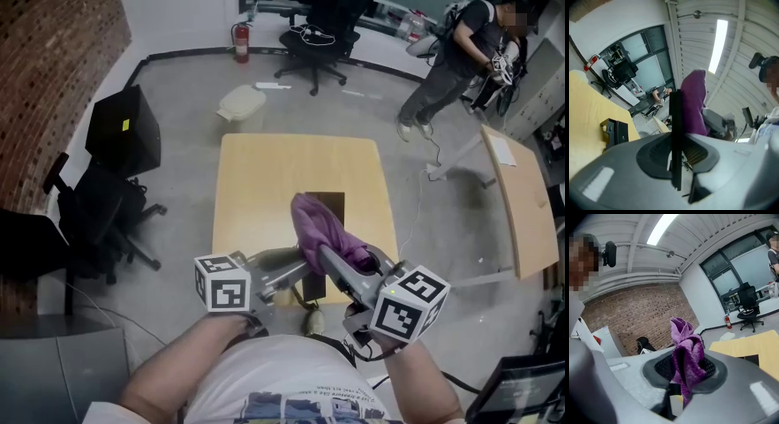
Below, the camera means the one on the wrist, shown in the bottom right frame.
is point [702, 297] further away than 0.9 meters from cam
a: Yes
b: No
a
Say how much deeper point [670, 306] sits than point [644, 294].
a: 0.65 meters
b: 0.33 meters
b
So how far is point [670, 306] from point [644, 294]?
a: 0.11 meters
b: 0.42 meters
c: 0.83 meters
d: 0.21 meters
c
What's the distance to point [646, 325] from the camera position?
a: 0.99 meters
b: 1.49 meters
b
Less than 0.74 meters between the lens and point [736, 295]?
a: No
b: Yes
a
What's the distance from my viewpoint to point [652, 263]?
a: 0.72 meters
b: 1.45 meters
b
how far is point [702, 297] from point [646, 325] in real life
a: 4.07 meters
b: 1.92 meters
b
